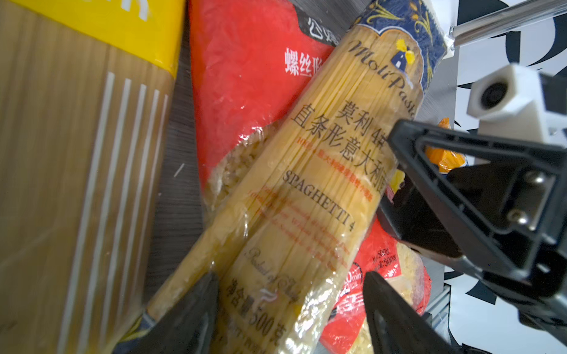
If you stretched a string from the surface at (x=376, y=162) straight to the surface at (x=332, y=146), how long would it be?

3 centimeters.

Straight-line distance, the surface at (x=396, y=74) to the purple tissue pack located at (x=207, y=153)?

Not in view.

Along the viewing direction, how far away is the surface at (x=472, y=334)?

57 centimeters.

At which pixel can you see a dark-blue-ended spaghetti pack, and how far away, in cm?

(x=322, y=182), 10 centimeters

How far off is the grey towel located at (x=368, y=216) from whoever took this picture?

No grey towel visible.

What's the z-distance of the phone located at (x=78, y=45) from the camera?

Not in this picture.

